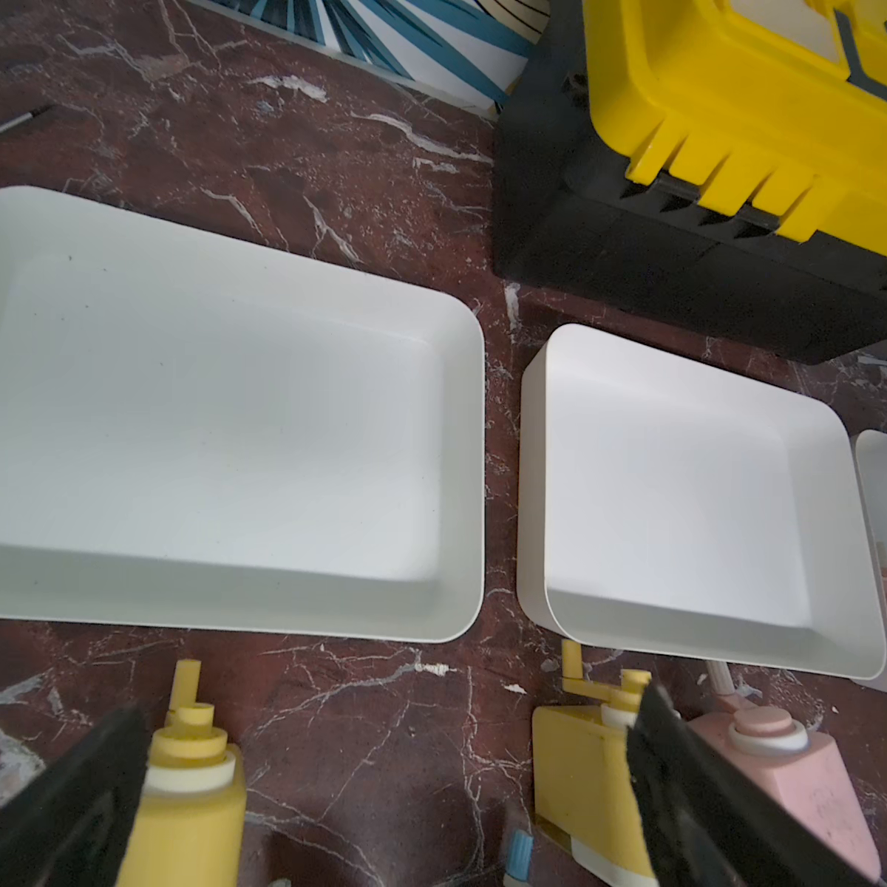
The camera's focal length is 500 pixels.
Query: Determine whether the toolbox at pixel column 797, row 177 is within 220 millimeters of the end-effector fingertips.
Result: no
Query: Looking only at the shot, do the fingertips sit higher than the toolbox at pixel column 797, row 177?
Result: no
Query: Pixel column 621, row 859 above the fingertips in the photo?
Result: no
